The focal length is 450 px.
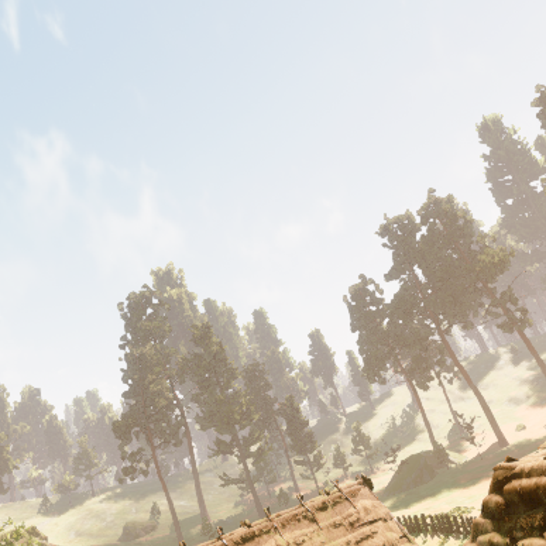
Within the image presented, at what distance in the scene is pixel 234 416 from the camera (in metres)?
66.4

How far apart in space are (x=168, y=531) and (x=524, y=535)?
7117 centimetres

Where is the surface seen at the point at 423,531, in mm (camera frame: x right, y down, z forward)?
(10838, 18710, 30442)

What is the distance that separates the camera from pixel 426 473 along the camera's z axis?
53.2 m

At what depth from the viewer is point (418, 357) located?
200ft

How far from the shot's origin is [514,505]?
12.5 m

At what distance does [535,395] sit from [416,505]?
46.4m

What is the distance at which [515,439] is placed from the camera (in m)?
58.6

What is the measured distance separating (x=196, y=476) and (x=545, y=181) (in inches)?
2768

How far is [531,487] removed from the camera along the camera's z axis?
12.1m

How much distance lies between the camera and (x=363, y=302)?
233ft

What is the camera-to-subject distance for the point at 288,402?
71.6 meters

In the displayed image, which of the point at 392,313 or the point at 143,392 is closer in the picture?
the point at 392,313

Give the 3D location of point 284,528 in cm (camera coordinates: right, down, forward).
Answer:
(49, 1147, 1881)

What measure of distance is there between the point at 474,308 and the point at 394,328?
40.5ft

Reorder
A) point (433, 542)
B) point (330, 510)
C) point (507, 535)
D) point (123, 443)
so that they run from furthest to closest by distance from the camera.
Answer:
point (123, 443) > point (433, 542) > point (330, 510) > point (507, 535)

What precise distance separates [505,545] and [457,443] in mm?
64461

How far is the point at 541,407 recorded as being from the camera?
70.7m

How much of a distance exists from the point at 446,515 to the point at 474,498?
10517mm

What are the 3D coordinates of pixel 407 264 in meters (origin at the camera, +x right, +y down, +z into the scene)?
(21.03, -0.66, 72.16)

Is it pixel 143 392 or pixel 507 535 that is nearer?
pixel 507 535

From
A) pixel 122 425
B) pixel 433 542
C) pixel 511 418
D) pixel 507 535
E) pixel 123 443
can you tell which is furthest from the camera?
pixel 511 418

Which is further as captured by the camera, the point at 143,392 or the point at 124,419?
the point at 143,392
